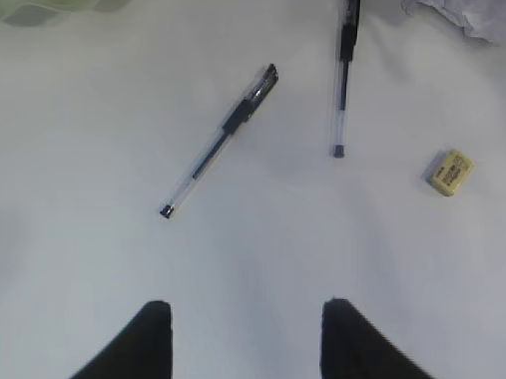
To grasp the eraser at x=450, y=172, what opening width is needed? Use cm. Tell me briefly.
Looks like 2.3cm.
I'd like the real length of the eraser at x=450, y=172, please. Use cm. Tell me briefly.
Probably 3.6cm.
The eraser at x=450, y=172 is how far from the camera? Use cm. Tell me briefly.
About 39.6cm from the camera.
